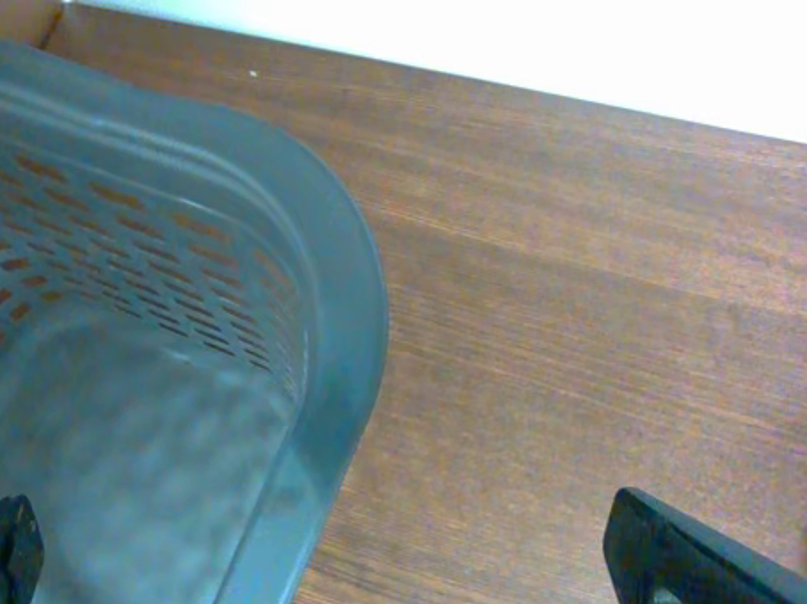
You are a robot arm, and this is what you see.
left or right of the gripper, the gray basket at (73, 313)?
left
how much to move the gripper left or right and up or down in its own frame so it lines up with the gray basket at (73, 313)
186 millimeters to the left, 108 millimeters down
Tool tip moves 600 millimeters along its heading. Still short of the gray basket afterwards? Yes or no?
no
